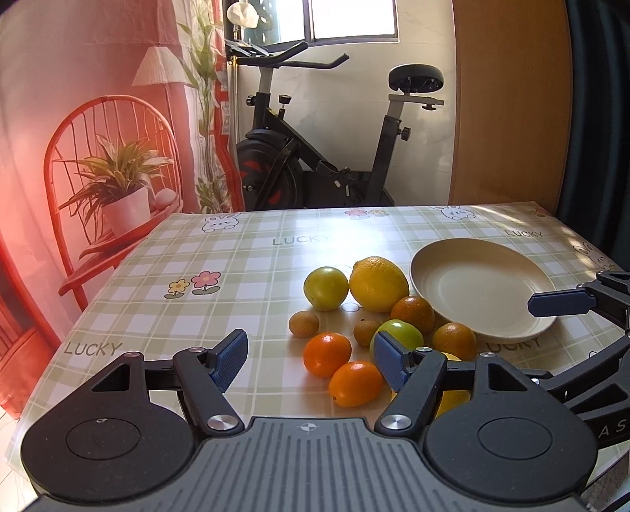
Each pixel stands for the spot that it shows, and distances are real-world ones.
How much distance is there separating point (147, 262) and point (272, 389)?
327 millimetres

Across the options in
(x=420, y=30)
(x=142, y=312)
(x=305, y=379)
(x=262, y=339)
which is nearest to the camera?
(x=305, y=379)

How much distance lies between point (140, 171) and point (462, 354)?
73.4cm

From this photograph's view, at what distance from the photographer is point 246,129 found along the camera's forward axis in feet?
4.83

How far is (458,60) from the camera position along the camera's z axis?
19.98 inches

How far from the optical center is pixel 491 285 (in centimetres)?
32.0

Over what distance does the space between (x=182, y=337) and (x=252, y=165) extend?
3.806 feet

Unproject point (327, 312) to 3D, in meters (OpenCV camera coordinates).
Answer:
(0.020, 0.050, 0.315)

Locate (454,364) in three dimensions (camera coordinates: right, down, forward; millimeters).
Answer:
(57, 39, 100)

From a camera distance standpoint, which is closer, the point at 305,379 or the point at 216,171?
the point at 305,379

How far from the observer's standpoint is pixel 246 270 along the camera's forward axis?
396 mm

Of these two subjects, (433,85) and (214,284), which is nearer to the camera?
(214,284)

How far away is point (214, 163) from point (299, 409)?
1061 millimetres

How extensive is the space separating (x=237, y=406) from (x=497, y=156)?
2.466 feet

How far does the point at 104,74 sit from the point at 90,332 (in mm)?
566

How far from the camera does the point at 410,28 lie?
0.92 meters

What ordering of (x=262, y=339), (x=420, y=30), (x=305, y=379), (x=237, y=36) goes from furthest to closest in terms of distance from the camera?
1. (x=237, y=36)
2. (x=420, y=30)
3. (x=262, y=339)
4. (x=305, y=379)

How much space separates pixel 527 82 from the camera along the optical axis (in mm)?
444

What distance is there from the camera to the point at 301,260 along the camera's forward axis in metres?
0.41

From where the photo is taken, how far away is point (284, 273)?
1.256ft

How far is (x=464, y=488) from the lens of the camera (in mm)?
34

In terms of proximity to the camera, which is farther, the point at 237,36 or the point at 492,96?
the point at 237,36

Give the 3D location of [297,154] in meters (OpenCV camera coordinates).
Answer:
(-0.047, -0.478, 1.203)
